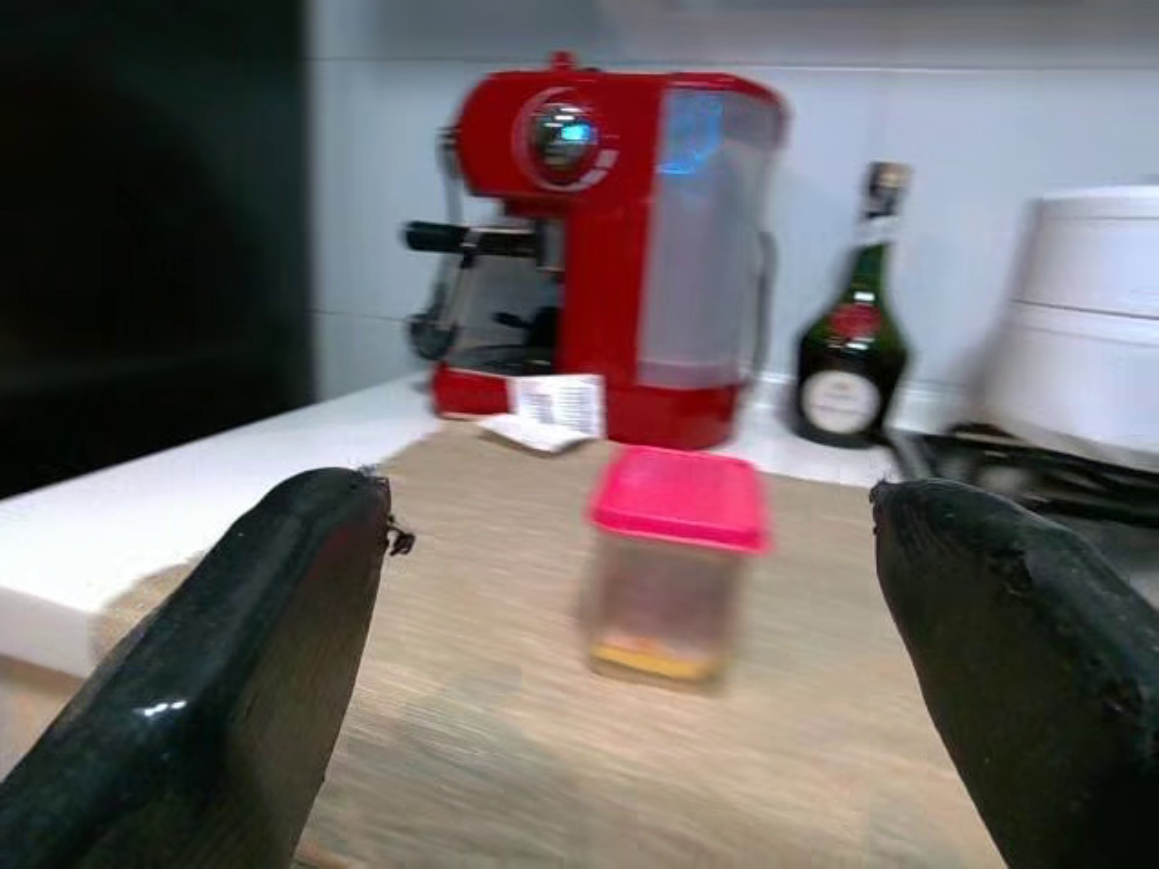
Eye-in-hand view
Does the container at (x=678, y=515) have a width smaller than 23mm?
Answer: no
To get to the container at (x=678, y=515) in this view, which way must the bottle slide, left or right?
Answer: left
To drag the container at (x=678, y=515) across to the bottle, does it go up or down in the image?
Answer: up
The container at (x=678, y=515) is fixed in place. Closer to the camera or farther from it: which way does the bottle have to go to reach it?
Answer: closer
